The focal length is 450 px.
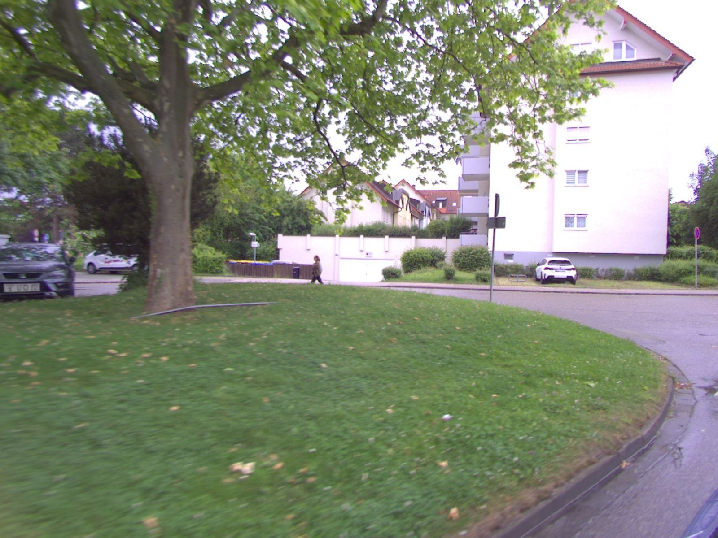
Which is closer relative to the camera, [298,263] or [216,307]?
[216,307]

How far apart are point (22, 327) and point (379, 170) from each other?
10481 millimetres

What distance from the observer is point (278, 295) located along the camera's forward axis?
925 cm

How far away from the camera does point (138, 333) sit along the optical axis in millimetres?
5436

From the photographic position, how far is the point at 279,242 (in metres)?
40.8

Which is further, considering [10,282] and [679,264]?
[679,264]

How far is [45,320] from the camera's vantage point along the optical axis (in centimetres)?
620

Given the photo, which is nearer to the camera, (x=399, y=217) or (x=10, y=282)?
(x=10, y=282)

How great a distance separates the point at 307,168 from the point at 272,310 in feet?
22.7

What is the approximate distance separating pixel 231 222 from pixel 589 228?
31.7 metres

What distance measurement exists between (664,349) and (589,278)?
21.7m

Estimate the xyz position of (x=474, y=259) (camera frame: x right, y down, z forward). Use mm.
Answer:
(7467, -610, 28443)

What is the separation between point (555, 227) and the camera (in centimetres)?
2923

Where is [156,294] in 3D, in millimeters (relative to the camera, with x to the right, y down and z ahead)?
(-3125, 382, 7046)

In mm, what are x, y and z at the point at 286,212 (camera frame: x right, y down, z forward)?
(-7695, -5794, 48068)

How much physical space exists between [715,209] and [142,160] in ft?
92.9

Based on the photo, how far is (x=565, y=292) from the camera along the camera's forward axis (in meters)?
19.7

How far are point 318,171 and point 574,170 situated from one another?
73.0ft

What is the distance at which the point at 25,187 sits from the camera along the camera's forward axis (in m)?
24.0

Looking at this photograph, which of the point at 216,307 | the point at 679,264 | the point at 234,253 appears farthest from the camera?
the point at 234,253

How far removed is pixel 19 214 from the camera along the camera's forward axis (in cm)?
4974

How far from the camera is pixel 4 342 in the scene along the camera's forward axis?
182 inches

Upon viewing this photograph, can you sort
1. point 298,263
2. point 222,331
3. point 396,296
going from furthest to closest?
point 298,263 > point 396,296 > point 222,331
